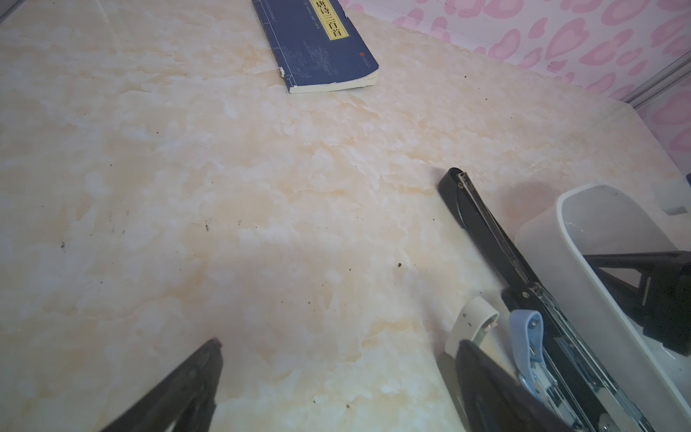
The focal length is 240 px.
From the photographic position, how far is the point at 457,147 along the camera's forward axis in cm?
34.8

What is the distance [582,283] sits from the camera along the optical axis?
222mm

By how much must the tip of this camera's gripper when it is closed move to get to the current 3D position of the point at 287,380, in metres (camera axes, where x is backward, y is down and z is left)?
(-0.084, 0.063, 0.035)

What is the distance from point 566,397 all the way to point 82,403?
1.232ft

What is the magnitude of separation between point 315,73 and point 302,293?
26.0cm

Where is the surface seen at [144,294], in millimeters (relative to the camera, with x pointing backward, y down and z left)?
(-178, 54, 141)

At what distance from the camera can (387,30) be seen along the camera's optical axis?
43.7cm

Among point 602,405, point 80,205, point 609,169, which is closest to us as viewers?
point 80,205

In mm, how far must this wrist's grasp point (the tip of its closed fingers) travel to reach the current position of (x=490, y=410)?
53

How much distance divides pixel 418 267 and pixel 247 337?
168 mm

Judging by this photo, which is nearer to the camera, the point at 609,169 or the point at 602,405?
the point at 602,405

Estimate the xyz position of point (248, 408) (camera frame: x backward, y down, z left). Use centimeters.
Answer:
(-16.6, 12.4, 6.0)

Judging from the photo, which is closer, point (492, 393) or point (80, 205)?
point (492, 393)

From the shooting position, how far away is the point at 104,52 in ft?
0.844

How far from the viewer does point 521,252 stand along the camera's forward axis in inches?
10.76

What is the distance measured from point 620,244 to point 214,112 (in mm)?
511

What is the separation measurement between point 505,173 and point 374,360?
1.027ft

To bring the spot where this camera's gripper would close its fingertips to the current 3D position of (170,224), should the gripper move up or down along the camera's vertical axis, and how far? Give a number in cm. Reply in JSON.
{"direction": "up", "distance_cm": 4.4}

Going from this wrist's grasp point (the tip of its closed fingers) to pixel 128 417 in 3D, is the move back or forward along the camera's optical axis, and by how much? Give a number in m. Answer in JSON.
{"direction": "back", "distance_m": 0.033}

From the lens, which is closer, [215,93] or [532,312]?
[532,312]

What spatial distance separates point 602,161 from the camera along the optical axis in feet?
1.447

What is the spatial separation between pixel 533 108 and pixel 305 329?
21.80 inches

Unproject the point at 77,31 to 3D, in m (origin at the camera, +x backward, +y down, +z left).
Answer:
(-0.260, -0.186, 0.279)

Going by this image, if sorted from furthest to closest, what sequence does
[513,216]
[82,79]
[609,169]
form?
1. [609,169]
2. [513,216]
3. [82,79]

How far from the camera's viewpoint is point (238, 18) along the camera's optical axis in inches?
13.42

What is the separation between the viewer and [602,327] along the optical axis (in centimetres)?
21.4

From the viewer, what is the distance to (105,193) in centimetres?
20.0
